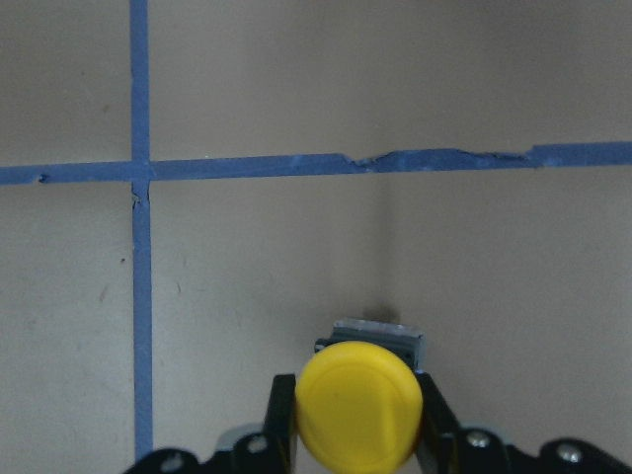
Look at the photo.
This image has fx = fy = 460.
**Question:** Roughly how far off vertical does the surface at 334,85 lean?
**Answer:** 90°

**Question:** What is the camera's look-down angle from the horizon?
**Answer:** 79°

